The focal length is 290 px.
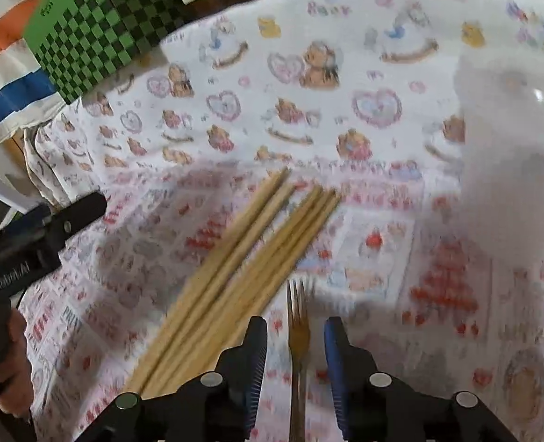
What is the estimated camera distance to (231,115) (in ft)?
0.82

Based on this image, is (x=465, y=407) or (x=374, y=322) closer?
(x=465, y=407)

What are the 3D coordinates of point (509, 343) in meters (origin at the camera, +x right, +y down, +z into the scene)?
(0.121, 0.060, 0.099)

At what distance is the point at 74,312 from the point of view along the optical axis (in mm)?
228

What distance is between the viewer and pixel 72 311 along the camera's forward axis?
0.23 m

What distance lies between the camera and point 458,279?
0.14 m

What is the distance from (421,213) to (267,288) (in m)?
0.12

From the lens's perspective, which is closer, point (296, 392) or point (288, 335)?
point (296, 392)

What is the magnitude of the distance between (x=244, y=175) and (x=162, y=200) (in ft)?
0.32

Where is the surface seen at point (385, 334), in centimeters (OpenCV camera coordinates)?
(5.8, 5.8, 13.1)

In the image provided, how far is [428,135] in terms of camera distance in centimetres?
18.6

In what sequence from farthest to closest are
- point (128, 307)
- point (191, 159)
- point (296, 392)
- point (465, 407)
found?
point (191, 159) → point (128, 307) → point (296, 392) → point (465, 407)

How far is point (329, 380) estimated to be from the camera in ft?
0.41

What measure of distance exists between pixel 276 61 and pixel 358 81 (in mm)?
61

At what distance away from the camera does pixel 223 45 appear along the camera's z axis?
192mm

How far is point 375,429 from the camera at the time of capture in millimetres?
59

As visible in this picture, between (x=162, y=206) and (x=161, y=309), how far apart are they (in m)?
0.13

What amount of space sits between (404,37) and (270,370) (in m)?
0.21

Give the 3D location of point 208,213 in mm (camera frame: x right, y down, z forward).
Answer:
(-56, -7, 249)

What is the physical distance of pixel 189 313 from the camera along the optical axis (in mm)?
179

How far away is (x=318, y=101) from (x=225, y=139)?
10.8cm

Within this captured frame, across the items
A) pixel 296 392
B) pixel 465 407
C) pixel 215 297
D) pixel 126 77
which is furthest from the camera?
pixel 126 77
